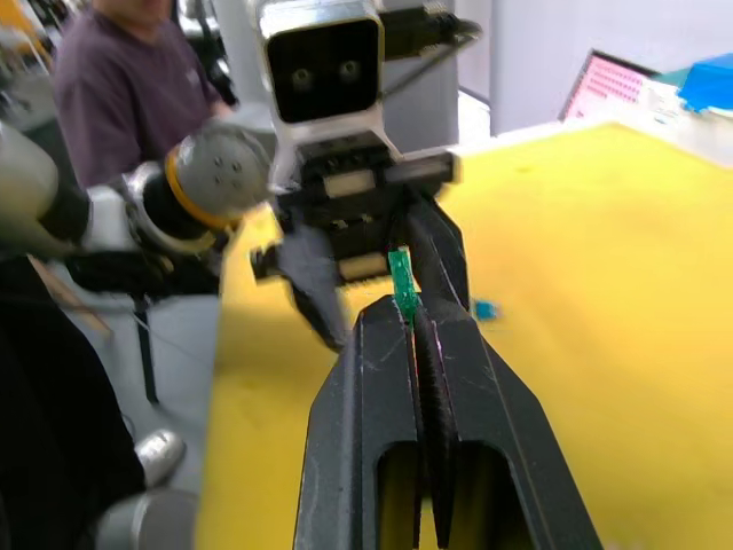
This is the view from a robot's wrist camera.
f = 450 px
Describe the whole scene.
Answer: In the foreground, a black gripper points over a yellow work surface with a small green piece at its tips, and a second robot arm with a camera and gripper faces it. A small blue item lies on the yellow surface, and more items sit at the far right, including something bright blue and a pink printed sheet. A person in a dark purple shirt is at the upper left, and part of someone in dark clothing shows at the lower left.
Would you say point (x=183, y=188) sits under 40 cm away from the camera? Return a boolean.
Answer: true
i need the depth for the fuse at (x=401, y=293)
In cm, please. Roughly is fine.
Answer: 9
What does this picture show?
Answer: A black gripper holds a small green piece in its tips above a yellow tabletop, with another robot arm and its gripper close by.
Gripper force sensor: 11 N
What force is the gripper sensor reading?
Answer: The gripper force sensor reads 11 N.
Estimate how far from the lens the person at (x=116, y=81) is. In cm, please. Roughly is fine.
Answer: 86
